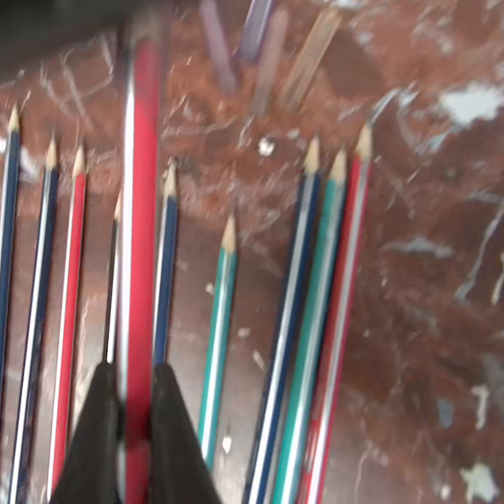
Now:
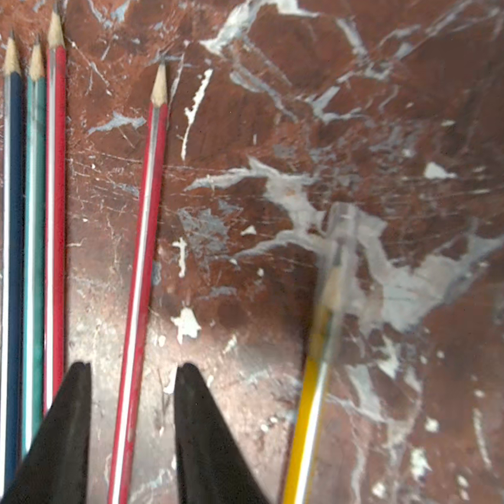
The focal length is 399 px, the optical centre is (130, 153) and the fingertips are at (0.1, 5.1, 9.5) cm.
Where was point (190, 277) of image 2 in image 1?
[491, 432]
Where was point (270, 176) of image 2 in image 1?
out of view
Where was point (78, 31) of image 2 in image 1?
[383, 149]
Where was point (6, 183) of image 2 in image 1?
[291, 273]
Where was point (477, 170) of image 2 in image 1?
out of view
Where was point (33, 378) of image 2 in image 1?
[292, 482]
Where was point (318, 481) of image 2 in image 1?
out of view
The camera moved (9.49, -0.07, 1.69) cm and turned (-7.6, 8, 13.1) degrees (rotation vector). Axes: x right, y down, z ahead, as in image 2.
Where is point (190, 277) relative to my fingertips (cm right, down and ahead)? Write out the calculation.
Match in image 1: (491, 432)
Lens distortion: small
Without the rotation = (491, 432) rotated by (7.6, -8, -13.1) degrees = (421, 269)
Parallax in x = 421 - 190 = 231 px
Pixels from centre = 421 - 130 = 291 px
Depth = (focal length * move right - pixels from centre * move ahead) / parallax = (399 * 9.49 - 291 * 1.69) / 231 = (3786.51 - 491.79) / 231 = 3294.72 / 231 = 14.3 cm
Right of the camera ≈ 2.2 cm
Down from the camera ≈ 4.1 cm
From the fingertips = (right, down, depth) - fingertips = (2.2, 4.1, 14.3) - (0.1, 5.1, 9.5) = (2.1, -1.0, 4.8) cm
Is that point where the fingertips would close? no
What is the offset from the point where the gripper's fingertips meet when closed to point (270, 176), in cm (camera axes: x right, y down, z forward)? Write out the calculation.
Match in image 1: out of view, so can't triangulate
Depth ≈ 13.9 cm
Right of the camera = (x - centre x) * depth / focal length = (270 - 130) * 13.9 / 399 = 4.9 cm
Down from the camera = (y - centre y) * depth / focal length = (176 - 153) * 13.9 / 399 = 0.8 cm
From the fingertips = (right, down, depth) - fingertips = (4.9, 0.8, 13.9) - (0.1, 5.1, 9.5) = (4.8, -4.3, 4.4) cm
Is that point where the fingertips would close? no
